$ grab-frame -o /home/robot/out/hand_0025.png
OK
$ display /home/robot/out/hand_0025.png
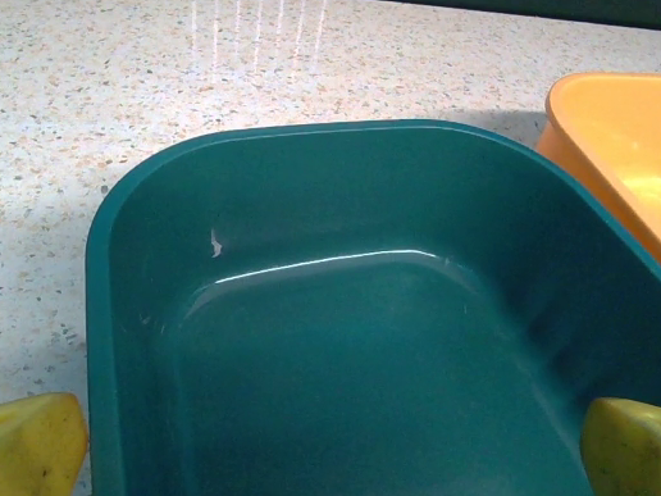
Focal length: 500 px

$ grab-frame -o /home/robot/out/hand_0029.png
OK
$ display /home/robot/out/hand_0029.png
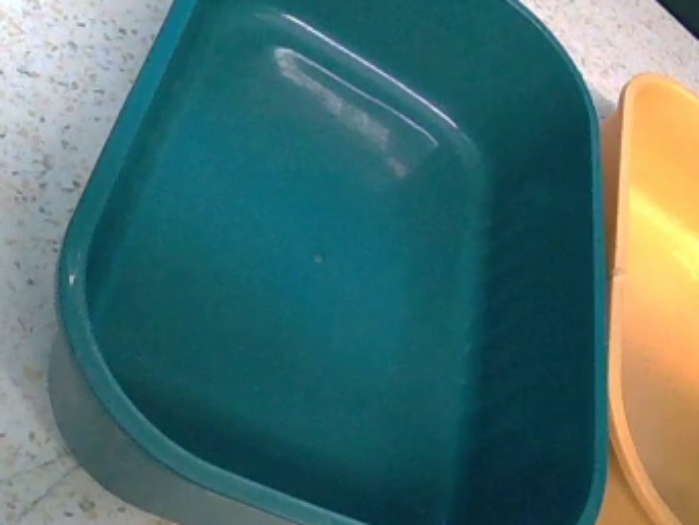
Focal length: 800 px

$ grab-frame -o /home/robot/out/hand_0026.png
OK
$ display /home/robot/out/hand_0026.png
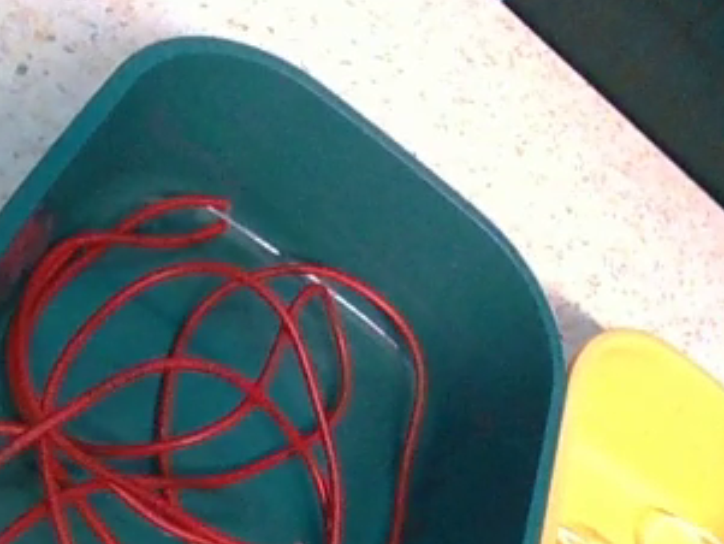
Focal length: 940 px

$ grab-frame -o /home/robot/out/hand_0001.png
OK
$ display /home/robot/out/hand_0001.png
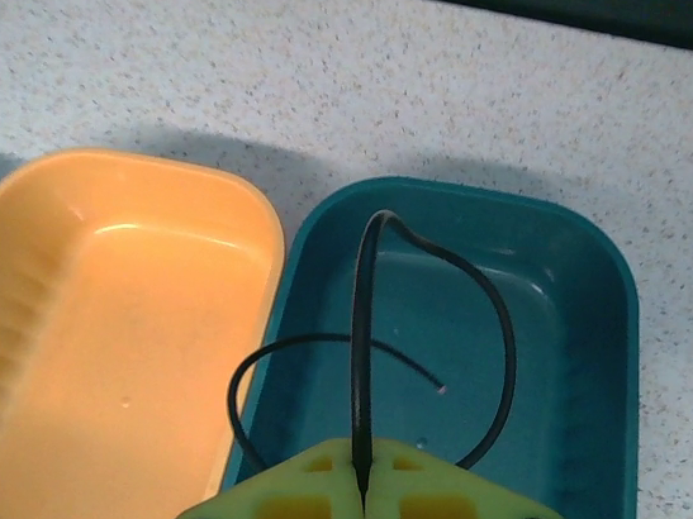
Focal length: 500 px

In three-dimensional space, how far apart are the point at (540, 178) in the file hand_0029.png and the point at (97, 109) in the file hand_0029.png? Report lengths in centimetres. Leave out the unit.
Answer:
17.4
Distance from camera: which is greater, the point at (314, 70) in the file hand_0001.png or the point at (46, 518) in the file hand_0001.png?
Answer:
point at (314, 70) in the file hand_0001.png
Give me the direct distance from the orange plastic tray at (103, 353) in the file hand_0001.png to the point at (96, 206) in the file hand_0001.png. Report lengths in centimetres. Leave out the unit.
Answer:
8.8
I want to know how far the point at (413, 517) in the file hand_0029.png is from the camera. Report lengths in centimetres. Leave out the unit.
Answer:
26.1
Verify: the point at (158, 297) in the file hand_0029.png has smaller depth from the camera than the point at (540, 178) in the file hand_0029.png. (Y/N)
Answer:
Y
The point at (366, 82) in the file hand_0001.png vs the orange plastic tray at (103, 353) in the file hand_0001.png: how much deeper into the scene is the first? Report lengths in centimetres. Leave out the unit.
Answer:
7.5
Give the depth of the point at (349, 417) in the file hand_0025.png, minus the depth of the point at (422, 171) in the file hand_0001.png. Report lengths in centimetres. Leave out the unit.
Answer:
-16.1
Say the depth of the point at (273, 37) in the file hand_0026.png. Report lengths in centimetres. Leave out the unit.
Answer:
39.8
